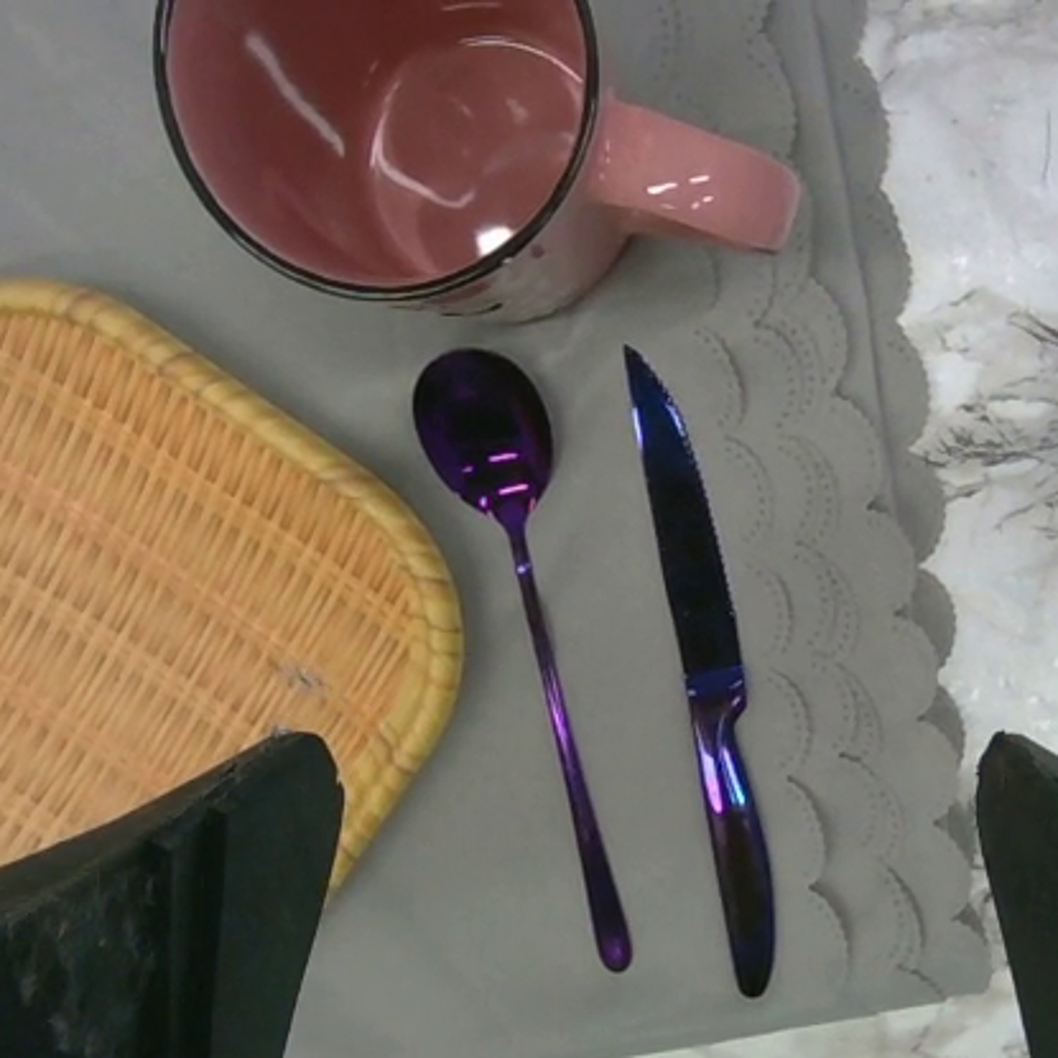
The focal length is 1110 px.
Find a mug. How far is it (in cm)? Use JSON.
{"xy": [419, 159], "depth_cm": 31.8}
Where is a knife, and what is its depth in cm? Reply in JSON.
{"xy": [689, 549], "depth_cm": 34.7}
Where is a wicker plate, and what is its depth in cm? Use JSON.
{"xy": [95, 579], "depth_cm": 35.2}
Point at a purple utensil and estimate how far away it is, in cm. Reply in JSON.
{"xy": [480, 406], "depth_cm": 31.7}
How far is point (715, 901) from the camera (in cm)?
37.2
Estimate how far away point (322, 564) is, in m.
0.34
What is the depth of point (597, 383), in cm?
33.6
